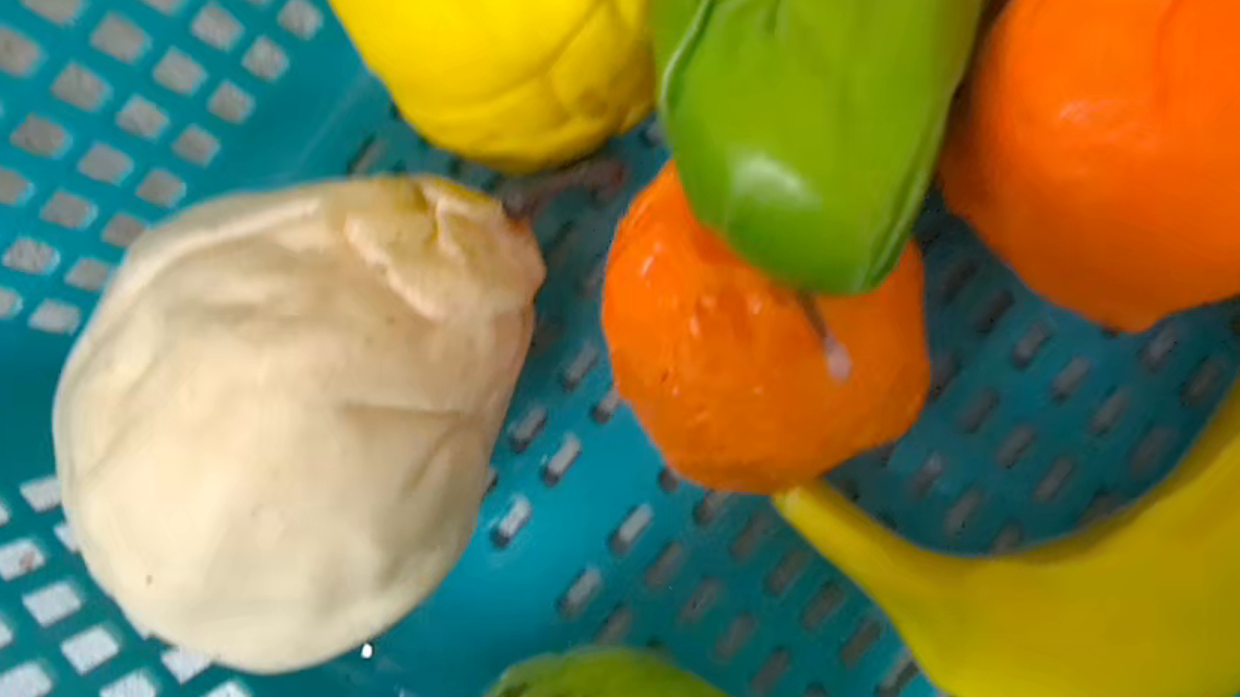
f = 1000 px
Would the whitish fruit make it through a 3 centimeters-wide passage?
No
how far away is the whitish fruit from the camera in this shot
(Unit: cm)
I'd say 14.3 centimeters.
